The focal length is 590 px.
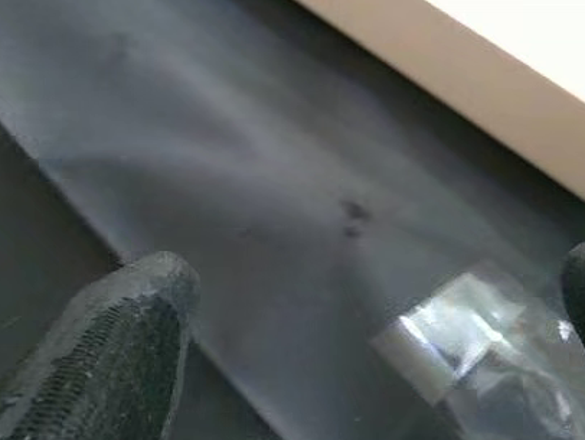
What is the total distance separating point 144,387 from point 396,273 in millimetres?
120

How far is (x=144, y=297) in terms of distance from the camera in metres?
0.08

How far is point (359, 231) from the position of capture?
0.20 metres

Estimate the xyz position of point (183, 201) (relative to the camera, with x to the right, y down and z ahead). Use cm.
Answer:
(-3.5, -0.6, 19.3)

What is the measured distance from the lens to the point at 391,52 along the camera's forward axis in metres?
0.25

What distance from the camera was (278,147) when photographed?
216mm

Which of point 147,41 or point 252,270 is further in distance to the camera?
point 147,41

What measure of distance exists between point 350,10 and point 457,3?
0.156 feet

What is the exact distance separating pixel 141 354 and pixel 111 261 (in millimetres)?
102

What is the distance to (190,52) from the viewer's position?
0.24 m

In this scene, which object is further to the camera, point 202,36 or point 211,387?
point 202,36

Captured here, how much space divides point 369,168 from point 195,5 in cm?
11.6

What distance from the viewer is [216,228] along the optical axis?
188 mm

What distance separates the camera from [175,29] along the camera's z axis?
0.825 feet

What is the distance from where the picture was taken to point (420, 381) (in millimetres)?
162

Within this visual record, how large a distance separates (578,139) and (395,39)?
88 mm

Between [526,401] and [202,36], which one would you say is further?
[202,36]

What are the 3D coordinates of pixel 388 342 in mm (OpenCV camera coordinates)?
(28, 36, 169)

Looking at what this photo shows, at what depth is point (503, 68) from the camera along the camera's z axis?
0.734 ft

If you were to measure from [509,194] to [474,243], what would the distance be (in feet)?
0.11

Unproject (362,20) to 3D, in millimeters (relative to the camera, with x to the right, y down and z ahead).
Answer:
(31, -89, 257)
